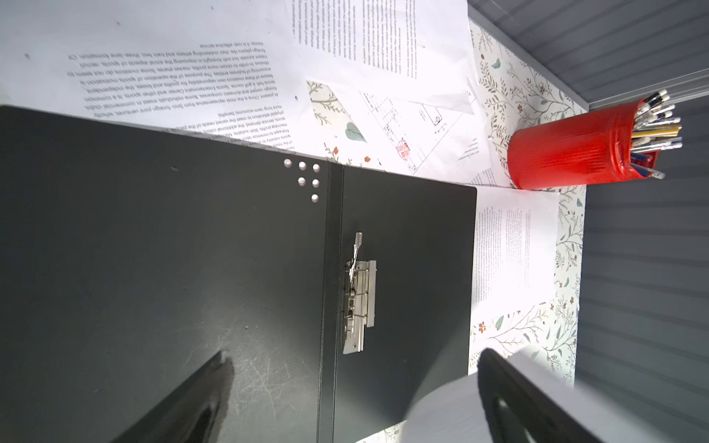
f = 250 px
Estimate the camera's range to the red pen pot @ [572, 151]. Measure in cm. It's 36.4 cm away.
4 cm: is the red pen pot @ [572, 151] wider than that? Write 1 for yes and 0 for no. 1
